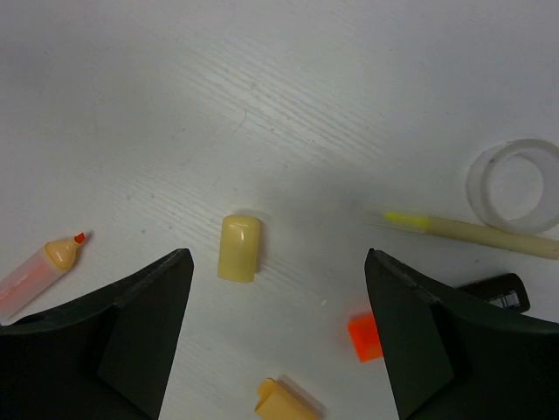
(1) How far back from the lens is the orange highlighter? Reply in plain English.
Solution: Approximately 237 mm.
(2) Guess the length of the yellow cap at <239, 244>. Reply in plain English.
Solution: Roughly 42 mm.
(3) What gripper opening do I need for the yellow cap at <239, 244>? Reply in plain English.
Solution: Best guess: 24 mm.
